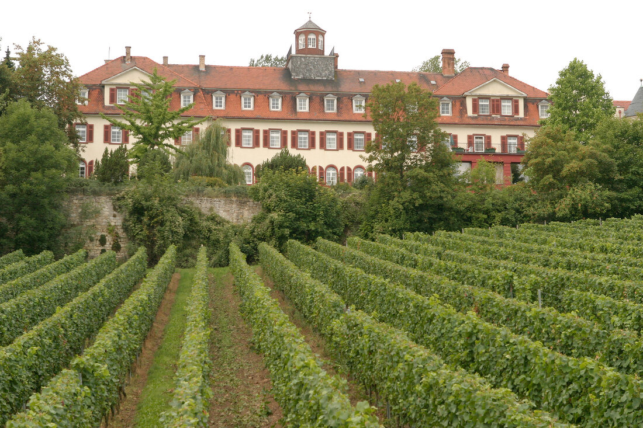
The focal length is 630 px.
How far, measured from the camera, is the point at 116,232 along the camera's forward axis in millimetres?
32500

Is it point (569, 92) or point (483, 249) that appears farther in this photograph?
point (569, 92)

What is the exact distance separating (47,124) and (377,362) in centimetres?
2421

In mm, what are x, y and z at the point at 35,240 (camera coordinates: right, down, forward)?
(-13637, 1254, 29859)

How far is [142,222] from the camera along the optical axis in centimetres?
3153

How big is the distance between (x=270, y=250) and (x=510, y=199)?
52.0 feet

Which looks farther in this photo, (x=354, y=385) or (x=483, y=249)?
(x=483, y=249)

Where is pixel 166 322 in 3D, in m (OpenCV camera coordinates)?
(-4.49, 3.16, 18.20)

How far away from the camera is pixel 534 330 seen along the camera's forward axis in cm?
1203

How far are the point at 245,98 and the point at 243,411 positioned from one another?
3676cm

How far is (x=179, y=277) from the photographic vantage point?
1080 inches

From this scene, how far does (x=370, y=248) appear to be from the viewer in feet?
88.6

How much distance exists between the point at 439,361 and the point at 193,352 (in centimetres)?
410

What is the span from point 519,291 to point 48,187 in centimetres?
2266

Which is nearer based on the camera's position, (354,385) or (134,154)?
(354,385)

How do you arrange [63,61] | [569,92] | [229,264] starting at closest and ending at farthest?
1. [229,264]
2. [63,61]
3. [569,92]

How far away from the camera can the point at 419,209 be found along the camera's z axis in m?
33.4

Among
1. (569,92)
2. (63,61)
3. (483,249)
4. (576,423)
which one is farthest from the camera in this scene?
(569,92)

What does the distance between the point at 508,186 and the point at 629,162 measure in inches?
265

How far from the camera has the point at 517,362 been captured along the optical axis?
9.98 metres

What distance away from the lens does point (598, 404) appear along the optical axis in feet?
27.6

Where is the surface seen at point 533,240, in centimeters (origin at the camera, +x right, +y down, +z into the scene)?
(860, 106, 2536)

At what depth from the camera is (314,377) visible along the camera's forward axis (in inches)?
341
